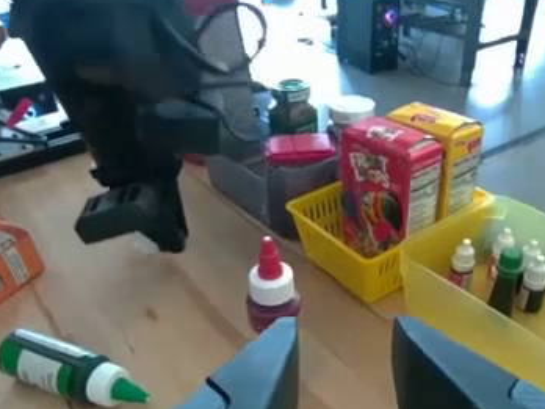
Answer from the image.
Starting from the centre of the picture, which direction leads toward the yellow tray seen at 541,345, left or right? Right.
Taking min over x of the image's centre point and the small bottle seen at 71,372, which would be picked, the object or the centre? The object.
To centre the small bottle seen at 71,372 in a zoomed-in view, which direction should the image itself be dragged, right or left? Right.
